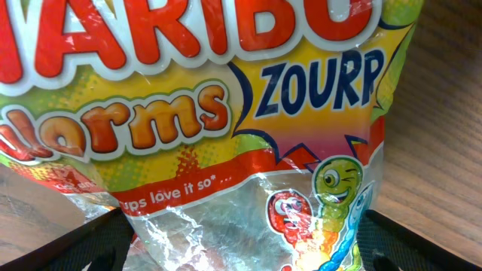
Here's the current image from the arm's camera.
* **fingertip-to-gummy packet at (x=199, y=105) displacement:** left by 1.0 cm / up by 5.1 cm / back by 1.0 cm
